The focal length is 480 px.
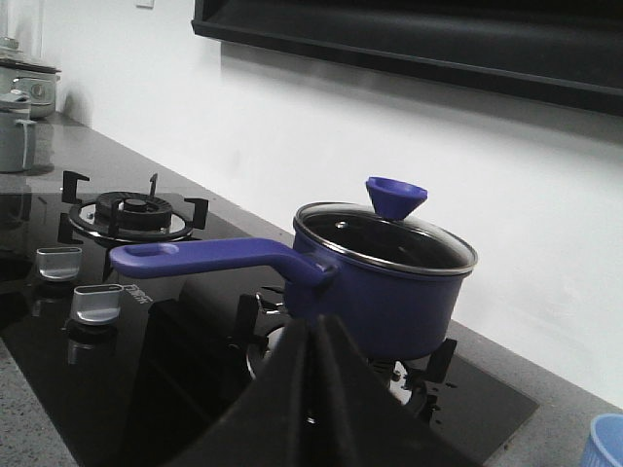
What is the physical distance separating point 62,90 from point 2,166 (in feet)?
2.75

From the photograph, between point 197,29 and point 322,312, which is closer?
point 322,312

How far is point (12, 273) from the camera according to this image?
1.706ft

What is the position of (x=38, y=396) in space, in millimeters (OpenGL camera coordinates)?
(-207, -130, -360)

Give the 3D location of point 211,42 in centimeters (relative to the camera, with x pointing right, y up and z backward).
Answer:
(-22.2, 38.8, -102.7)

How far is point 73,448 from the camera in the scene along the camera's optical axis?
0.32 m

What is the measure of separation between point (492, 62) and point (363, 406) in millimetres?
592

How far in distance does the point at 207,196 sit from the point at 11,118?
14.61 inches

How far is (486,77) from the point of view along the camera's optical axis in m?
0.56

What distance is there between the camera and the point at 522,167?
2.002 ft

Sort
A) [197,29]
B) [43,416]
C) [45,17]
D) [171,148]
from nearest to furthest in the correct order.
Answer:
1. [43,416]
2. [197,29]
3. [171,148]
4. [45,17]

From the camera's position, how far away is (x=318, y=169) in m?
0.84

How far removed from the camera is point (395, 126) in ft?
2.40

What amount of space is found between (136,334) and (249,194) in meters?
0.54

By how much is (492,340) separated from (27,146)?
33.41 inches

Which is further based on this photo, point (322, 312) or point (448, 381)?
point (448, 381)

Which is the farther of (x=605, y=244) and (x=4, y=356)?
(x=605, y=244)

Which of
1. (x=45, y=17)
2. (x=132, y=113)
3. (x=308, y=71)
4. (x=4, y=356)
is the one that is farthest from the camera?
(x=45, y=17)

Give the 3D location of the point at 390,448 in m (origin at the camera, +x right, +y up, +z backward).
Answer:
(0.009, -0.028, -0.060)

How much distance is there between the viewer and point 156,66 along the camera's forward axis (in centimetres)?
118.0

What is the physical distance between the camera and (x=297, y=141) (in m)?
0.88

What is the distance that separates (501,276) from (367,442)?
2.059 ft

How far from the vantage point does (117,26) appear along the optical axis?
1.30m
